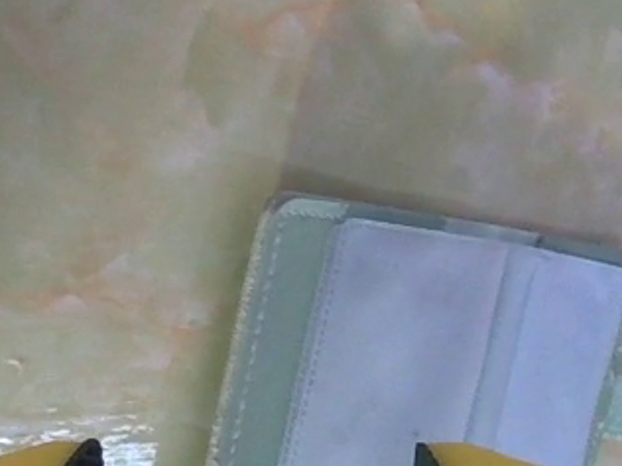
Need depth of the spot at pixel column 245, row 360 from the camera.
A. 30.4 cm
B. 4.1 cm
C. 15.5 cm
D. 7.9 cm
C.
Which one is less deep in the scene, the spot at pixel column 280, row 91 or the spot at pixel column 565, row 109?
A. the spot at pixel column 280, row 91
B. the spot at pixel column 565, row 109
A.
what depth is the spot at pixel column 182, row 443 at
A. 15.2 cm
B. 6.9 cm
A.
